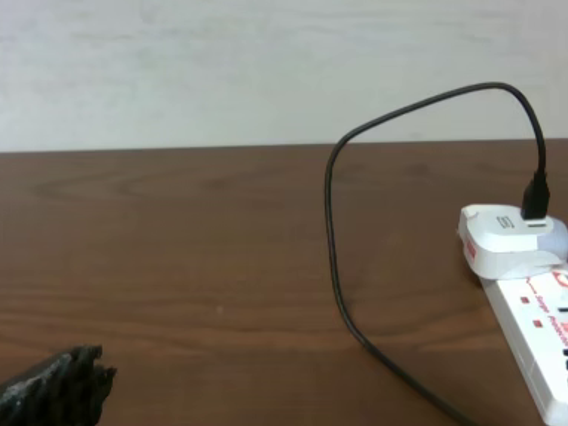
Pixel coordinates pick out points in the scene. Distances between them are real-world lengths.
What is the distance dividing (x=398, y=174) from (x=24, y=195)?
41.4 cm

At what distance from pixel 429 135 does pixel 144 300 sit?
1.318 feet

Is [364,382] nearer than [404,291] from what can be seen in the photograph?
Yes

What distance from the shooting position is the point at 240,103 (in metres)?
0.600

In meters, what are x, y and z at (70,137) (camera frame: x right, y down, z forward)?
(-0.271, -0.097, 0.642)

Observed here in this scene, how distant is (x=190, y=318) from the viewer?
1.169 ft

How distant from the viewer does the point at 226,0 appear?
21.37 inches

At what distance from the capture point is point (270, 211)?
478mm

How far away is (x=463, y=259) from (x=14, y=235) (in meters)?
0.416

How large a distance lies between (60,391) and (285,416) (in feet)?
0.708

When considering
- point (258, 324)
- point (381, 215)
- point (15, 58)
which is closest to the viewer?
point (258, 324)

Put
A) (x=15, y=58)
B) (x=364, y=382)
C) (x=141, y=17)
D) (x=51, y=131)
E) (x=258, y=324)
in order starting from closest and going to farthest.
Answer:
(x=364, y=382) < (x=258, y=324) < (x=141, y=17) < (x=15, y=58) < (x=51, y=131)

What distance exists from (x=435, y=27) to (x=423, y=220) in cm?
24.1

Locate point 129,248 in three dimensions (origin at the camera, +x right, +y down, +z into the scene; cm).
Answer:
(-13.7, 3.2, 44.5)

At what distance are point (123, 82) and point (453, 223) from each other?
1.383 feet

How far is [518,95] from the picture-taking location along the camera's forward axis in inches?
21.90

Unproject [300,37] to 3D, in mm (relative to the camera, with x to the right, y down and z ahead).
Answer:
(20, -202, 554)

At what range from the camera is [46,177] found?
59.2cm

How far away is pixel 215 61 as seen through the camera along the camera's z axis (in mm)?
577

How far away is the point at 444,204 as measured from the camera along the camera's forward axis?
0.463 meters

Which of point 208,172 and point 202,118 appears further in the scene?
point 202,118

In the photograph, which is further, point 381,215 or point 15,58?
point 15,58

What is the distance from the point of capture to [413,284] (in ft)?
1.193
